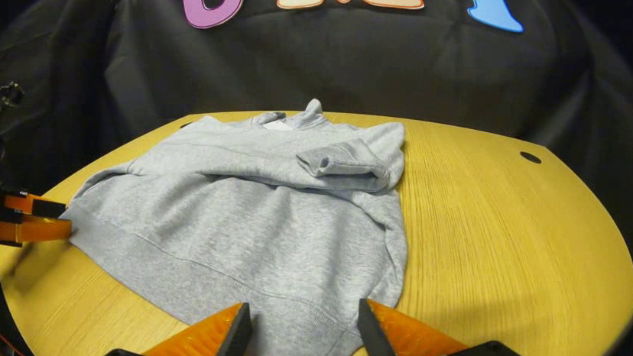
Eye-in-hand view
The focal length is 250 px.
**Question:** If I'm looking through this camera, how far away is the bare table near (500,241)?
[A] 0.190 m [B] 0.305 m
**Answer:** [A]

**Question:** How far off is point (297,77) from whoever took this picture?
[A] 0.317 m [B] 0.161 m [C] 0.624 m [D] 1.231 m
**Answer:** [C]

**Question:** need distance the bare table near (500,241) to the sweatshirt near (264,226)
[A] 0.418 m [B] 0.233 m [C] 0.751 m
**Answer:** [B]

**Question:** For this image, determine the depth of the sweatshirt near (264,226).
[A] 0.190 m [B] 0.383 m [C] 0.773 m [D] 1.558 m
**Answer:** [A]

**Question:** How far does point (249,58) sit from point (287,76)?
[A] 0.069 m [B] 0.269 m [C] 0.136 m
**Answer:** [C]

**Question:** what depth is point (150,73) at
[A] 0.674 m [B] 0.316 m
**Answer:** [A]

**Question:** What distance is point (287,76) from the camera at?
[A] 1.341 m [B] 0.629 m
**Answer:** [B]

